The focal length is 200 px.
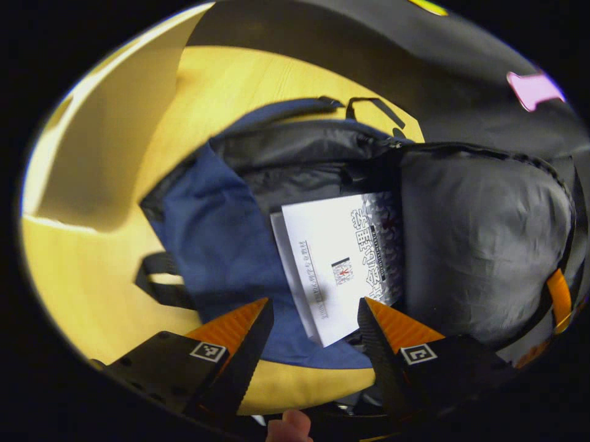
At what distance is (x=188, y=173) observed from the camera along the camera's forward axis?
0.500ft

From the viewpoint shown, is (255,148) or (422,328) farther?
(255,148)

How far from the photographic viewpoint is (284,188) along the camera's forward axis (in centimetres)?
20.2

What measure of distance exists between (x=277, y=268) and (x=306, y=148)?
13.9 cm

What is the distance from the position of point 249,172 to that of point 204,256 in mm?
99

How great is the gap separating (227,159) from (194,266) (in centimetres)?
11.2

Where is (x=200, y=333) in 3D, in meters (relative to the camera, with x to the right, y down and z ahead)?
(-0.054, 0.067, 0.079)

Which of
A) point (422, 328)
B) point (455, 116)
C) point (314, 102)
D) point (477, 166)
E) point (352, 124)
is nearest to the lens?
point (422, 328)

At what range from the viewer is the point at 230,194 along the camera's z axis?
17.3cm

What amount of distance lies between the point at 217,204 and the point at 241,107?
0.18 metres

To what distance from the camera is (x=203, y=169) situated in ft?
0.49

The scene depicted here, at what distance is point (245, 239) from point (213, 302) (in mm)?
77

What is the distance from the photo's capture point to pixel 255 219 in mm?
187

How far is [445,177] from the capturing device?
4.96 inches

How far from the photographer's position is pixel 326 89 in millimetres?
307

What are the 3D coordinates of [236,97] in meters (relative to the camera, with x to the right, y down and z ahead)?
(-0.096, -0.207, 0.228)

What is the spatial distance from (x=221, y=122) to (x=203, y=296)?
0.24 metres

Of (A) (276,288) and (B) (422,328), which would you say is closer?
(B) (422,328)

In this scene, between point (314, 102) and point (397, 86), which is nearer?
point (314, 102)

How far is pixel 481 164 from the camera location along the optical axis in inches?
3.94

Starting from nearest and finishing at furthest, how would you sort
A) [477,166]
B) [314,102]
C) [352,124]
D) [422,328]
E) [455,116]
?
[422,328] → [477,166] → [352,124] → [314,102] → [455,116]

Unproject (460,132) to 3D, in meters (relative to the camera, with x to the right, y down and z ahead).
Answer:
(0.441, -0.286, 0.335)

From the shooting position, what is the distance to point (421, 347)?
53mm
